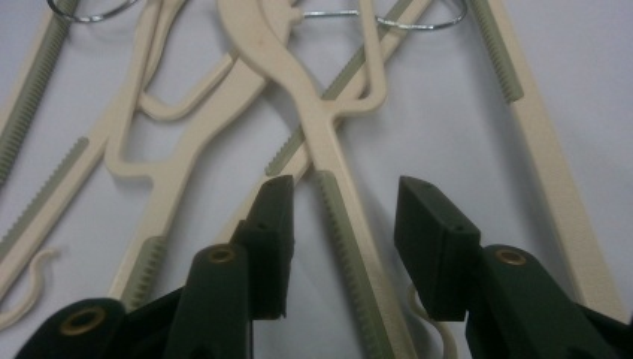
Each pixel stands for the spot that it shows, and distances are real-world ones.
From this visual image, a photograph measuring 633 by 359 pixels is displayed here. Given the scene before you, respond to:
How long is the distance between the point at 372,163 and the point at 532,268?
0.068 m

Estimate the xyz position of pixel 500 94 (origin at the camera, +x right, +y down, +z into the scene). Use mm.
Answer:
(78, -36, 136)

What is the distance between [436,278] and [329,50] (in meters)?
0.114

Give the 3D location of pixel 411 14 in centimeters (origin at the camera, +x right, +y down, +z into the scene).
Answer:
(4.5, -7.9, 15.2)

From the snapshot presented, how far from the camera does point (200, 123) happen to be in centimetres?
12.8

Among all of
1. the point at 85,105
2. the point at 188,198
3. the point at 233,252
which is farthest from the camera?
the point at 85,105

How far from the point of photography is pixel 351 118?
0.133 metres

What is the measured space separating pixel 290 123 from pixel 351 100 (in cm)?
2.6

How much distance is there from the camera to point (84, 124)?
137 mm

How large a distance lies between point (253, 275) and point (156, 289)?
5.5 centimetres

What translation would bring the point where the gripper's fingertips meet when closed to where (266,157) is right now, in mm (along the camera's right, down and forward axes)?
(-28, -17, 15)

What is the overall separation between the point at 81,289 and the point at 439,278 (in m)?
0.114

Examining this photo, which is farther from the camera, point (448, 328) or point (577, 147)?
point (577, 147)

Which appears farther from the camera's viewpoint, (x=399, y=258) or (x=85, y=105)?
(x=85, y=105)

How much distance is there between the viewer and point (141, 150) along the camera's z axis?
0.426 ft

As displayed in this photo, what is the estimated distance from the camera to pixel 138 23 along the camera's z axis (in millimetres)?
157

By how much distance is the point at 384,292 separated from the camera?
3.78 inches

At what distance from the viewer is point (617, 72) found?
0.139m

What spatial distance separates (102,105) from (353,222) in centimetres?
12.0

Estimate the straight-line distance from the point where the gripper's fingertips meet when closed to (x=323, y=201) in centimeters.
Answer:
0.7

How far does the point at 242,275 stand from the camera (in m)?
0.062

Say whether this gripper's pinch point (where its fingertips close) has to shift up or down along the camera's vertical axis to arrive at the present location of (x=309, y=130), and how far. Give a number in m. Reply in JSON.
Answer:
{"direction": "up", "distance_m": 0.027}

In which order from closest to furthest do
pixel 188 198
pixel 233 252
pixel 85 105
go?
1. pixel 233 252
2. pixel 188 198
3. pixel 85 105

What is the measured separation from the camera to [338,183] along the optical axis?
11.3 cm

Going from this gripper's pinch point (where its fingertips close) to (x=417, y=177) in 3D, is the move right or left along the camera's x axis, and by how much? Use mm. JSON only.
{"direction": "right", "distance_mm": 29}

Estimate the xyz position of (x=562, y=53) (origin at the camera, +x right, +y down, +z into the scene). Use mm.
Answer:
(111, -57, 144)

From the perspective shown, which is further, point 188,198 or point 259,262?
point 188,198
